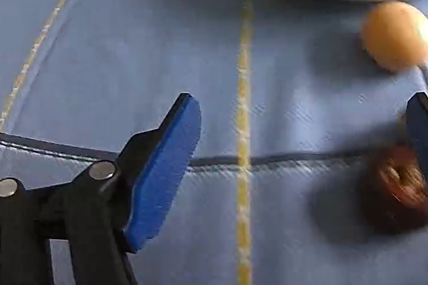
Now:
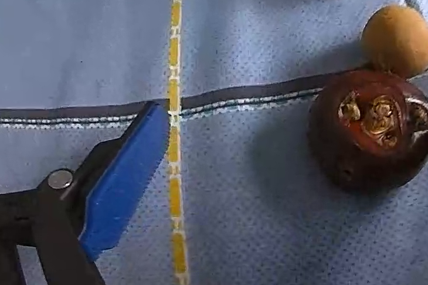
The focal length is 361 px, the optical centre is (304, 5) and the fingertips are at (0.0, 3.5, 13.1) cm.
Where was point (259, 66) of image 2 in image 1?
[314, 137]
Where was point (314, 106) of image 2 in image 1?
[360, 170]
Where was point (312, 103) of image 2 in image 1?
[358, 168]
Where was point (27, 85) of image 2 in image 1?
[95, 129]
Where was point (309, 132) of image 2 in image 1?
[356, 191]
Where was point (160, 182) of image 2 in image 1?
[230, 222]
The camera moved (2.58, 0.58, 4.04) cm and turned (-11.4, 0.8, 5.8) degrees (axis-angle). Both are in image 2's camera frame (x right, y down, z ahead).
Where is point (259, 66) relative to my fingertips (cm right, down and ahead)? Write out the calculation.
Match in image 1: (314, 137)
Lens distortion: small
Without the rotation = (314, 137) rotated by (11.4, -0.8, -5.8) degrees = (318, 59)
Disparity in x = 318 - 259 = 59 px
Pixels from centre = 318 - 304 = 14 px
Depth = (focal length × move right - pixels from centre × move ahead) / disparity = (361 × 2.58 - 14 × 4.04) / 59 = (931.38 - 56.56) / 59 = 874.82 / 59 = 14.8 cm
Right of the camera = (x - centre x) × depth / focal length = (259 - 304) × 14.8 / 361 = -1.8 cm
Down from the camera = (y - centre y) × depth / focal length = (66 - 5) × 14.8 / 361 = 2.5 cm
From the fingertips = (right, down, depth) - fingertips = (-1.8, 2.5, 14.8) - (0.0, 3.5, 13.1) = (-1.8, -1.0, 1.7) cm
Would closing now pinch that exact spot? no
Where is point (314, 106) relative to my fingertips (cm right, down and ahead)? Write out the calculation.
Match in image 1: (360, 170)
Lens distortion: too large to triangulate
Estimated depth ≈ 11.6 cm
Right of the camera = (x - centre x) × depth / focal length = (314 - 304) × 11.6 / 361 = 0.3 cm
Down from the camera = (y - centre y) × depth / focal length = (106 - 5) × 11.6 / 361 = 3.2 cm
From the fingertips = (right, down, depth) - fingertips = (0.3, 3.2, 11.6) - (0.0, 3.5, 13.1) = (0.3, -0.3, -1.5) cm
Would closing now pinch that exact spot? yes
